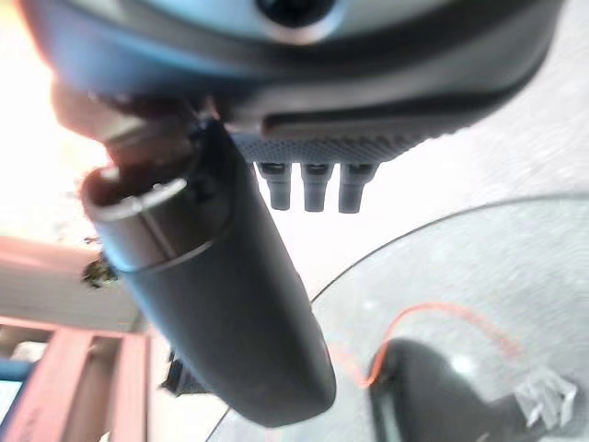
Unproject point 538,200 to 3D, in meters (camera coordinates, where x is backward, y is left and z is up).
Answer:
(-0.227, -0.200, 0.023)

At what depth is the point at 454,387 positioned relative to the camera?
19.8 cm

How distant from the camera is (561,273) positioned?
0.174m

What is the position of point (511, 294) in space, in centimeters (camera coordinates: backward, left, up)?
(-19.5, -15.1, -4.6)

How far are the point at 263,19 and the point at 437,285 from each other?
0.853 ft

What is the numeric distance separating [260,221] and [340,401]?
0.864ft

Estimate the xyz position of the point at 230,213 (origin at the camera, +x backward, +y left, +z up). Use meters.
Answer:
(-0.056, 0.013, 0.003)

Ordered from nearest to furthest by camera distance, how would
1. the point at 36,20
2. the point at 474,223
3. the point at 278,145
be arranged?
1. the point at 36,20
2. the point at 278,145
3. the point at 474,223

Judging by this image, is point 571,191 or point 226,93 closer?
point 226,93

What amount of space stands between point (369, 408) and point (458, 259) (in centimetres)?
15.0

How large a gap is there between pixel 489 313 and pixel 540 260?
5.0 cm

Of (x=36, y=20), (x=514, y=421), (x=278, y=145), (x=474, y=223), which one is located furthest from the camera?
(x=474, y=223)

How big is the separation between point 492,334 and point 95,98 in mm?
247

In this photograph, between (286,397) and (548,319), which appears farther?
(548,319)

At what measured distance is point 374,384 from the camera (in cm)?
24.1

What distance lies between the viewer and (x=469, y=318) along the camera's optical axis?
0.214 m

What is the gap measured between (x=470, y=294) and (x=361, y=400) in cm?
12.9

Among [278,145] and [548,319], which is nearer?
[278,145]

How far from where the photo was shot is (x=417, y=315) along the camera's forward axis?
247mm

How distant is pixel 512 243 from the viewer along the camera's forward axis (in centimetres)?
21.5

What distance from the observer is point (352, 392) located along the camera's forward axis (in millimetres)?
255

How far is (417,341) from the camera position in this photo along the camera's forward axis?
0.771ft

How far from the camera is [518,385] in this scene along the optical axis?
0.169 metres
